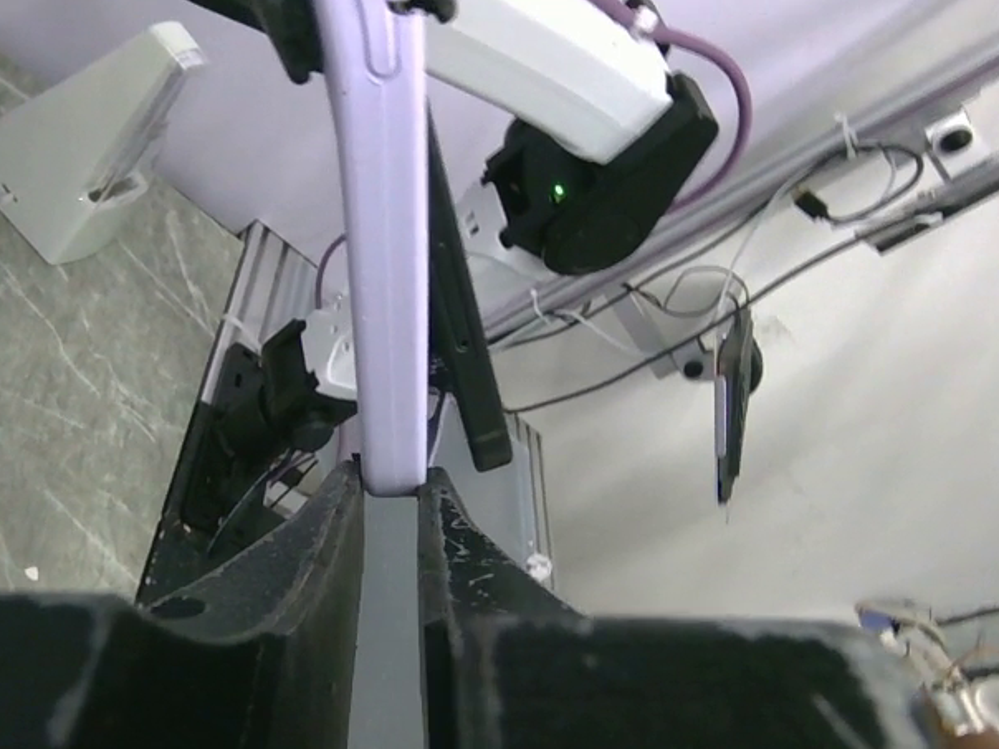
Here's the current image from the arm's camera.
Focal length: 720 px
Does the white stand measure less than 4.4 centimeters from side to side?
1) Yes
2) No

2

